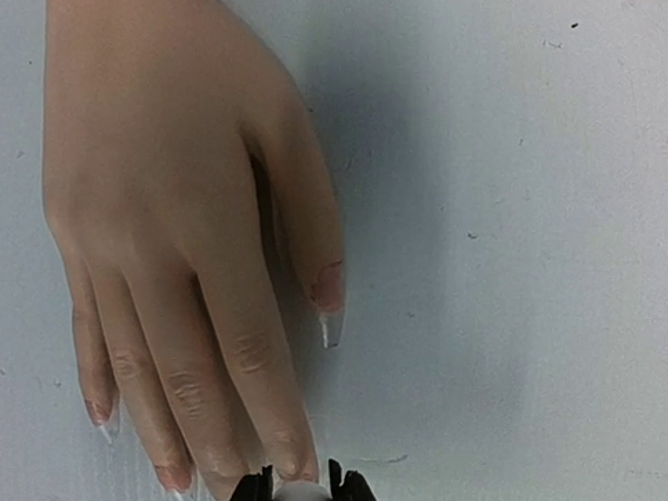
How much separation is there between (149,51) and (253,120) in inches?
1.41

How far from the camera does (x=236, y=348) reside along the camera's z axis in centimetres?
11.9

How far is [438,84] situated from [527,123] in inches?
1.28

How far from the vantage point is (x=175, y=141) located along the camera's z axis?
115 millimetres

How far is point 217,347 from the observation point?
4.78 inches

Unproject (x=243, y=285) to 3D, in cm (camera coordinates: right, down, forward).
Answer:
(-2.3, 0.9, 12.0)

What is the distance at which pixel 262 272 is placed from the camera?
12.3 centimetres

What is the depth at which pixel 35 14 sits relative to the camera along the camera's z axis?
159mm

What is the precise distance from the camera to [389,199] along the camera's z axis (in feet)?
0.476

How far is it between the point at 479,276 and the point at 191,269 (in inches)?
3.35

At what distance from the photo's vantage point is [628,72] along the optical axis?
0.478ft

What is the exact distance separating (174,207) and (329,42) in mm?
80

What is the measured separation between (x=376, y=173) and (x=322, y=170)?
0.069ft

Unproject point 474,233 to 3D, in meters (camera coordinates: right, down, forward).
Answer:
(0.043, -0.005, 0.143)

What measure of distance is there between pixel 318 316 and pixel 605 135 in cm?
11.6

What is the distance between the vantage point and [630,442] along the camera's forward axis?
135 millimetres

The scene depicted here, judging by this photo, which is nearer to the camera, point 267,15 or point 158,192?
point 158,192

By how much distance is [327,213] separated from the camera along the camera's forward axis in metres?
0.132

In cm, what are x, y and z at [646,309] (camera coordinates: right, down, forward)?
(10.7, 2.0, 13.8)

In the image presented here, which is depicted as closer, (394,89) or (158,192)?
(158,192)

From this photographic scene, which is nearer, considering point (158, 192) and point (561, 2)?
point (158, 192)
